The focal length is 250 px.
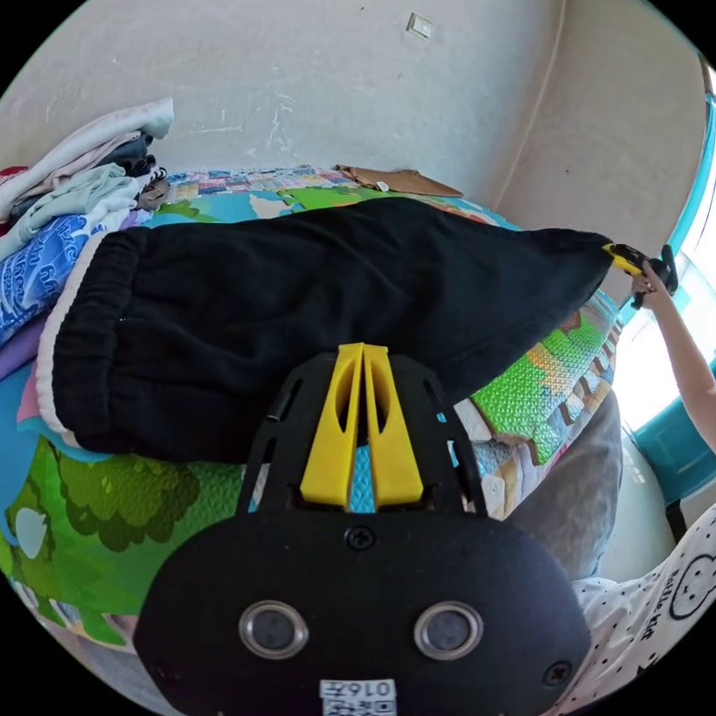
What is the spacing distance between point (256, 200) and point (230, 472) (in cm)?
55.1

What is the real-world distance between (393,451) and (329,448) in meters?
0.02

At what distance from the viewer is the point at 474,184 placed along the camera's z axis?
118.7cm

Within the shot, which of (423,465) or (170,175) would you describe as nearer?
(423,465)

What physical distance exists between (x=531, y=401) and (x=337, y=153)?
106.1 cm

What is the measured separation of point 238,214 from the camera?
393 mm

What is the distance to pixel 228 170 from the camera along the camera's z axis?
64.4 cm

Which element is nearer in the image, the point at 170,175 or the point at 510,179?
the point at 170,175

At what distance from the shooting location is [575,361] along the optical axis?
264mm

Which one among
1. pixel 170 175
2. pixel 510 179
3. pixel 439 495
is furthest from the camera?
pixel 510 179

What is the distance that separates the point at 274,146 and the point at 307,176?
18.8 cm

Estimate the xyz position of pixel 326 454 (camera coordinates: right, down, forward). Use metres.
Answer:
(-0.010, 0.030, 0.073)

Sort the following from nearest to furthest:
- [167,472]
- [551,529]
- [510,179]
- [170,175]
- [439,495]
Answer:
1. [439,495]
2. [167,472]
3. [551,529]
4. [170,175]
5. [510,179]

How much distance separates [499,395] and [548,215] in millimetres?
1757

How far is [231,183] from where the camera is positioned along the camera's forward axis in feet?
1.90

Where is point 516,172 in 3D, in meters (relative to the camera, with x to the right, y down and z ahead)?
(1.098, -1.269, 1.180)

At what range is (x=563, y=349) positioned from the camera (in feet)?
0.89

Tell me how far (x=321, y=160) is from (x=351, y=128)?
18.1cm

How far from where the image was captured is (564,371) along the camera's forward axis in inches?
9.69

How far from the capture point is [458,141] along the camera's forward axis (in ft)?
2.96

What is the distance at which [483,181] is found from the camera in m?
1.19

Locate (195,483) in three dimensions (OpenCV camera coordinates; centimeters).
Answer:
(-10.8, 8.5, 13.1)

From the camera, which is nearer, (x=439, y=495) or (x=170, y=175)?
(x=439, y=495)
